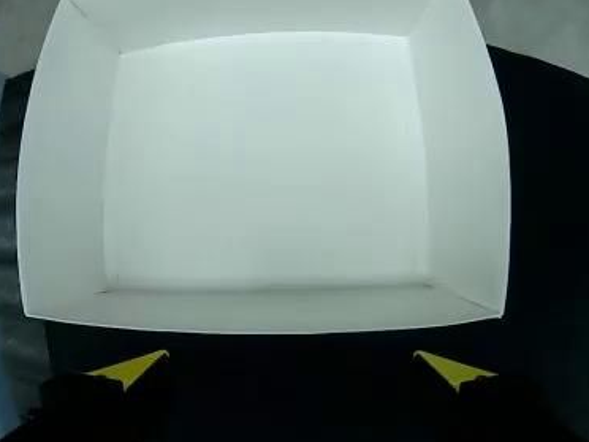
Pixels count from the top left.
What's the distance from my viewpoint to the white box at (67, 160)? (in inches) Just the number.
10.6

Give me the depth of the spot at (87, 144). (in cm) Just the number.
30.5

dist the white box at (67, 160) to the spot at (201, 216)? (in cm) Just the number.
15.6

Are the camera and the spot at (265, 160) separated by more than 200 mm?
Yep

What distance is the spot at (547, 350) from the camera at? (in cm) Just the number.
34.5

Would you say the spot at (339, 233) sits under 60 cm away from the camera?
Yep

